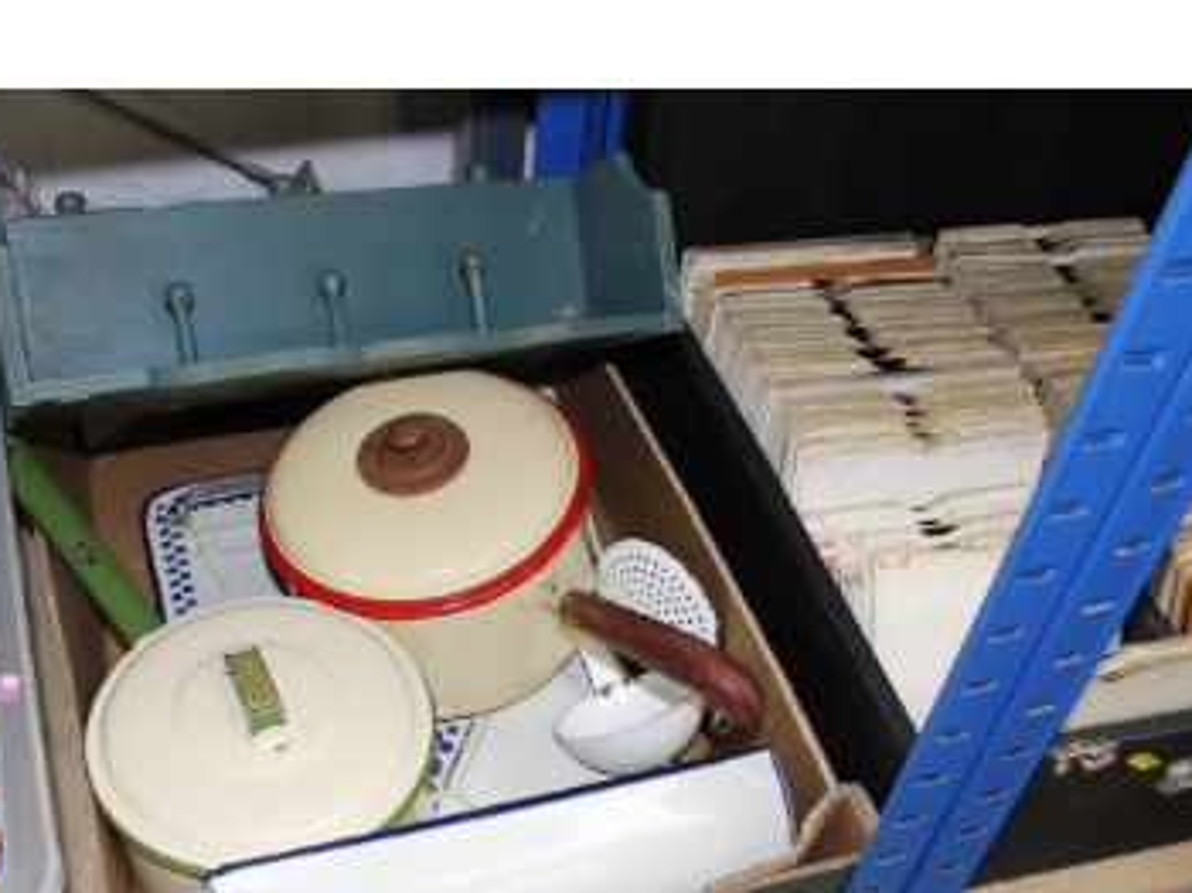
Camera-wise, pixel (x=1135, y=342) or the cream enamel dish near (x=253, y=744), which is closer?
pixel (x=1135, y=342)
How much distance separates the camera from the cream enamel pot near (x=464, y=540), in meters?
around 1.009 meters
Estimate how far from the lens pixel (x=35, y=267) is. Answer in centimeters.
around 104.7 centimeters
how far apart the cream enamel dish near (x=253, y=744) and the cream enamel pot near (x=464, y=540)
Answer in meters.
around 0.166 meters
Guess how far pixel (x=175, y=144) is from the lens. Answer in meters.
around 1.339 meters
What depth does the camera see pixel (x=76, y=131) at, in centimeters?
around 131.2 centimeters
